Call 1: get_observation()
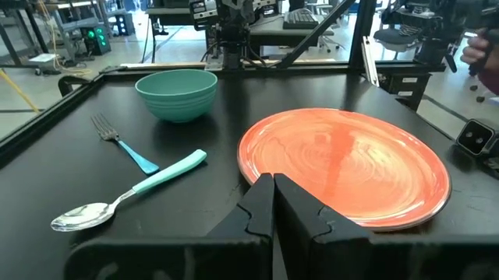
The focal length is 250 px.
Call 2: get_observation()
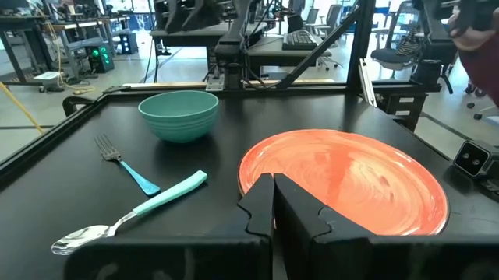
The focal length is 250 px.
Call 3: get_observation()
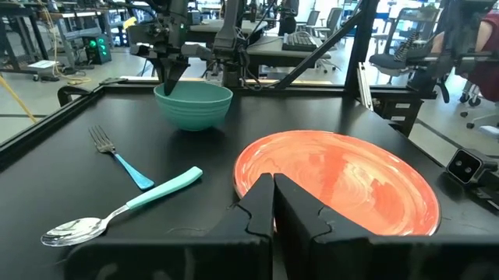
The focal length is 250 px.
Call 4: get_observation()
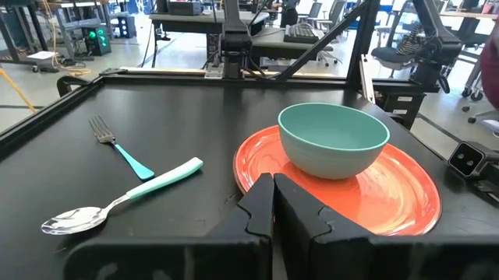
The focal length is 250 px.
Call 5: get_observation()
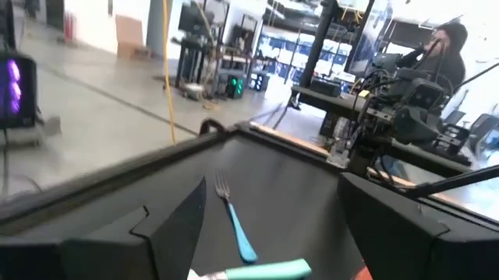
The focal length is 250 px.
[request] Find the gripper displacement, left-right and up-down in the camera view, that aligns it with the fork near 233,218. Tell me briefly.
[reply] 39 mm to the left and 186 mm down, roughly.
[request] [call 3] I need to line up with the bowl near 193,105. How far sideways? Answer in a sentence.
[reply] It comes to 111 mm to the left.
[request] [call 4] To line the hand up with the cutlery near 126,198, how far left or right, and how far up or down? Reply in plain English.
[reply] Needs 164 mm to the left and 113 mm down to point at the cutlery near 126,198.
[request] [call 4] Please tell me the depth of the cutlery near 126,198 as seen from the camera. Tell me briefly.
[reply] Close to 306 mm.
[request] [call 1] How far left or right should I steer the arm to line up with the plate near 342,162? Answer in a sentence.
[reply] That's 117 mm to the right.
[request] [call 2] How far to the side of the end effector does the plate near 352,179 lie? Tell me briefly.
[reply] Around 135 mm to the right.
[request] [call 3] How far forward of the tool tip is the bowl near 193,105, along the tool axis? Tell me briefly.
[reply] Around 336 mm forward.
